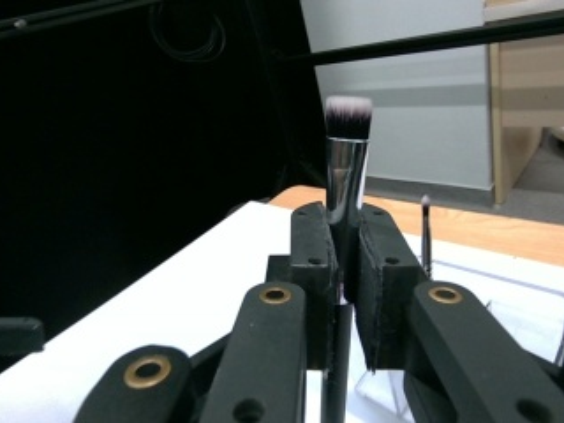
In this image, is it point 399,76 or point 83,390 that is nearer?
point 83,390

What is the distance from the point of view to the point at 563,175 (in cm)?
148.1

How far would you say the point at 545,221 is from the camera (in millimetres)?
1288

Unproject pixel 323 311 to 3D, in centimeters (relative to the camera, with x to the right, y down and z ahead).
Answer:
(0.9, 2.1, 7.9)

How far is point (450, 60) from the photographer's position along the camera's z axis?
1.275 meters

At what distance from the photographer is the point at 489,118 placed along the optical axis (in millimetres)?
1293

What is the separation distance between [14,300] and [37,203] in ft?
0.931

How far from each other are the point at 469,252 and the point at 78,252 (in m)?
1.193

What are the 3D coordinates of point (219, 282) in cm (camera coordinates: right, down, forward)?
(-7.5, 8.6, 46.8)

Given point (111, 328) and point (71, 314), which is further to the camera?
point (71, 314)

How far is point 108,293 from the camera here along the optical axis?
4.395 feet

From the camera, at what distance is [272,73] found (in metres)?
1.476

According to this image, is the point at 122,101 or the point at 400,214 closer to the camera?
the point at 400,214

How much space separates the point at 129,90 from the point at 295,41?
2.013ft

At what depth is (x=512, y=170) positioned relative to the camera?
1459 mm

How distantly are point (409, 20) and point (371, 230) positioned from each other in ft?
4.667

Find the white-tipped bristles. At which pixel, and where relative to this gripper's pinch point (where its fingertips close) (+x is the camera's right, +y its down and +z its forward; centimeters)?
(349, 118), offset (-0.1, -2.6, -3.0)

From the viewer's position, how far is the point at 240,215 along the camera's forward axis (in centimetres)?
60.5

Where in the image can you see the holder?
(503,300)
